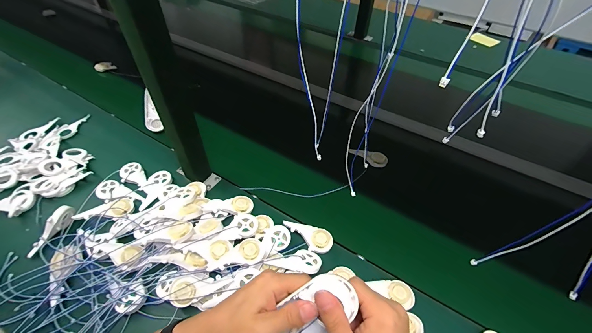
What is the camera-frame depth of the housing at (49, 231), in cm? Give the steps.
Opposite edges: (74, 208), (26, 256)
Actual size across the line of sight ~ 11.7 cm
Size in pixels = sqrt((74 - 26)**2 + (256 - 208)**2) = 68 px
Focal length ~ 270 px
Depth = focal length * actual size / size in pixels = 270 * 11.7 / 68 = 46.5 cm
